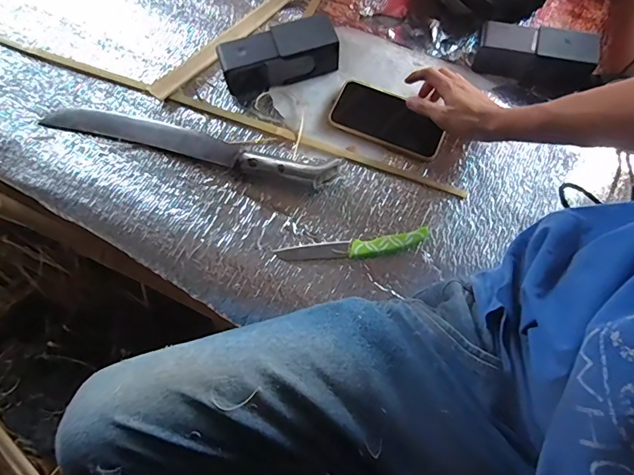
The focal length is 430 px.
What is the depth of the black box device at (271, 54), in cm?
57.9
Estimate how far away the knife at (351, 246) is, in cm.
51.9
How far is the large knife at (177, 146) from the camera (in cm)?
55.5
